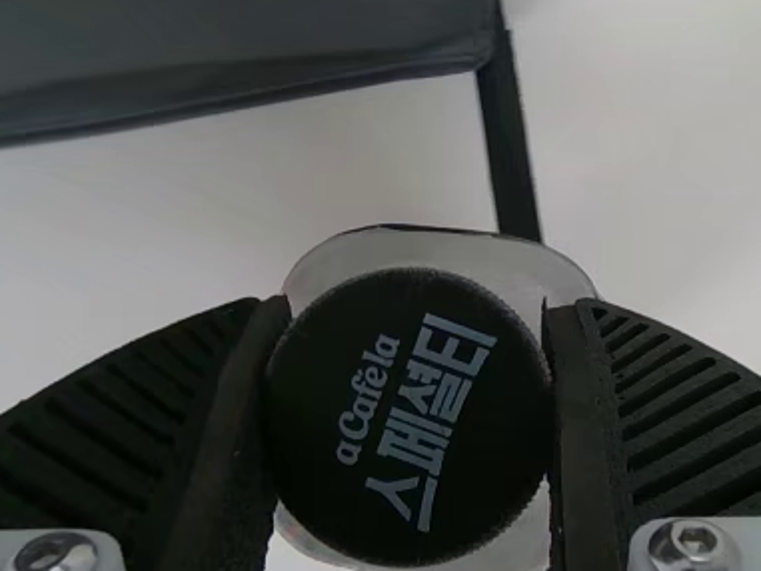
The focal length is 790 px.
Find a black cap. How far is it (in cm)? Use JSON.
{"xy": [408, 414], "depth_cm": 9.6}
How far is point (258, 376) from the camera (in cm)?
10.0
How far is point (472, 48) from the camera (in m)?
0.347
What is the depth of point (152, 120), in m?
0.348
